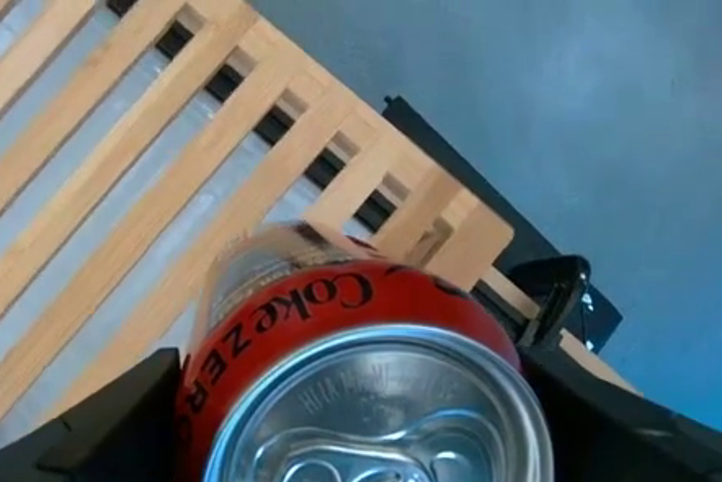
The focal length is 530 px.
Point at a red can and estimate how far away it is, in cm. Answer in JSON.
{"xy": [355, 423], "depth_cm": 8.1}
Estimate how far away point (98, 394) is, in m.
0.08
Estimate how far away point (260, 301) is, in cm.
8.8
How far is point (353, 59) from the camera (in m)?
1.24
